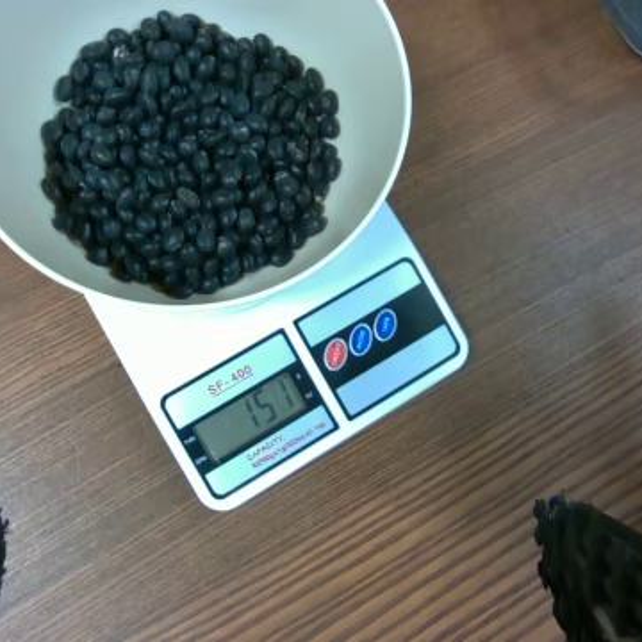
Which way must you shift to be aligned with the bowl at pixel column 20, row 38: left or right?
Hmm, left.

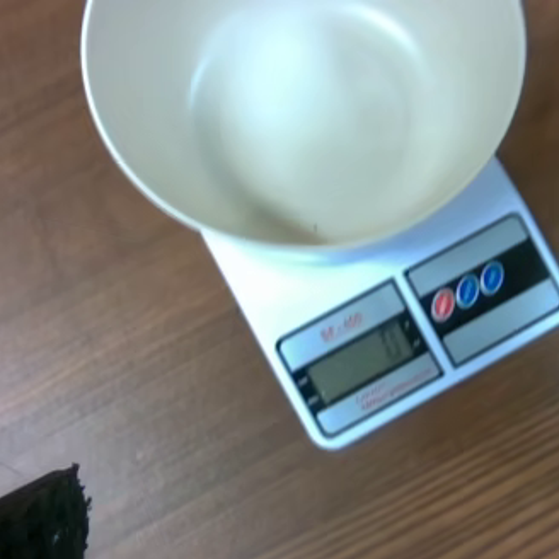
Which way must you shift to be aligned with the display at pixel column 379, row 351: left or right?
Hmm, right.

